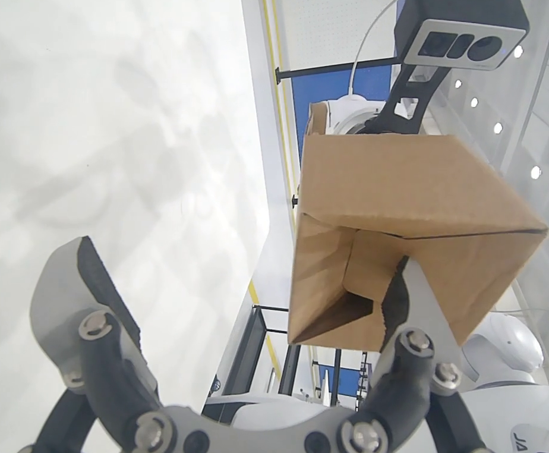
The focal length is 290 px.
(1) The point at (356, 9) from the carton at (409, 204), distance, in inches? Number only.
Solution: 118.0
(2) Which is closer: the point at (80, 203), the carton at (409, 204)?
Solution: carton at (409, 204)
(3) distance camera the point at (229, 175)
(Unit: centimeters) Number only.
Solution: 49.1
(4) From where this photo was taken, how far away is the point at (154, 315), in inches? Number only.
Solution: 11.9
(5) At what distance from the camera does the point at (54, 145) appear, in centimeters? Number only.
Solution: 18.8
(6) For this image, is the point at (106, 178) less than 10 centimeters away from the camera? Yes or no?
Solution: No
